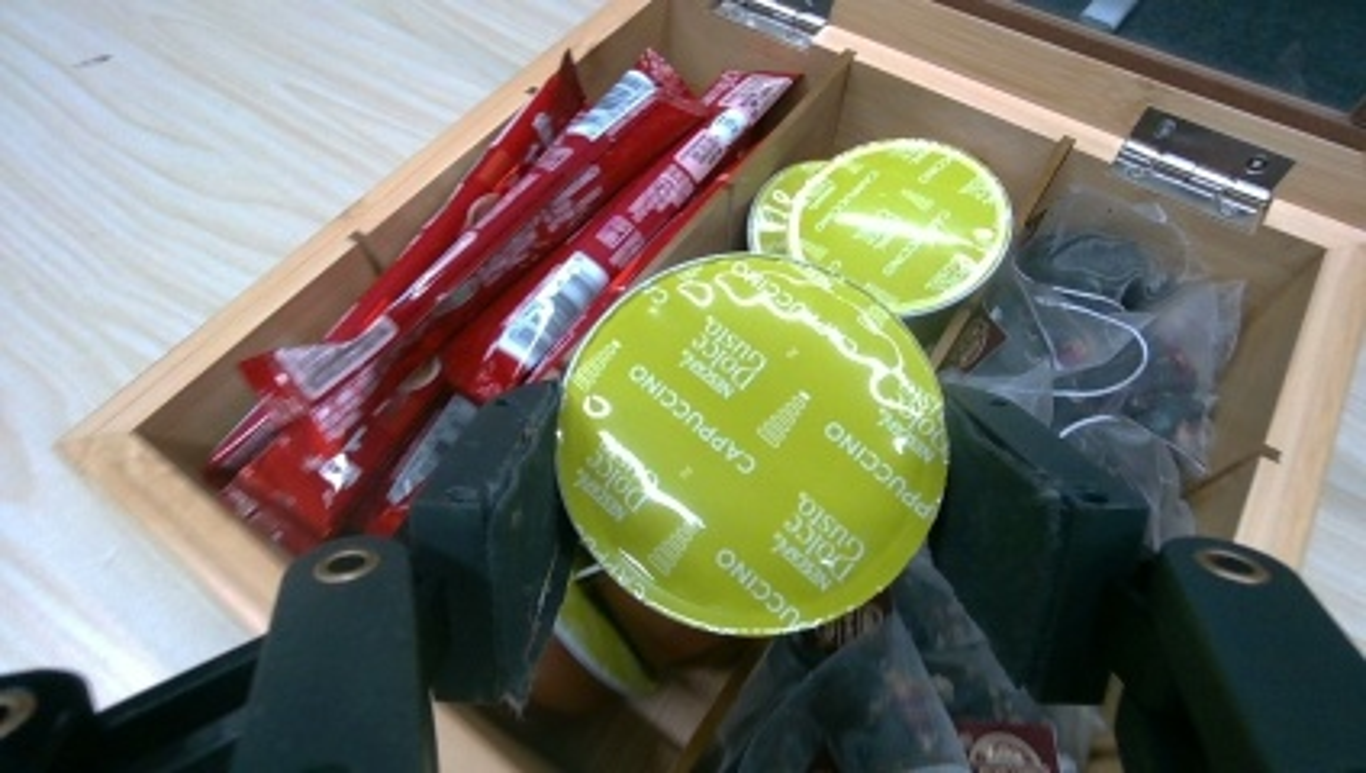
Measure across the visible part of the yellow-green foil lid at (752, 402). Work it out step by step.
Real size: about 4.8 cm
Endpoints: (752, 256), (752, 632)
Size in pixels = 632 - 256 = 376 px
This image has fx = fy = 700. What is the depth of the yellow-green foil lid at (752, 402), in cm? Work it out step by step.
Depth = focal length * real size / size in pixels = 700 * 4.8 / 376 = 8.9 cm
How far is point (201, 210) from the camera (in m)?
0.291
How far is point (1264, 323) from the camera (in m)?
0.183
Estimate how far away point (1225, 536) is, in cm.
14.3
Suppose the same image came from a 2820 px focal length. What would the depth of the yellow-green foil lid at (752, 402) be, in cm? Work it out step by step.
Depth = focal length * real size / size in pixels = 2820 * 4.8 / 376 = 36.0 cm
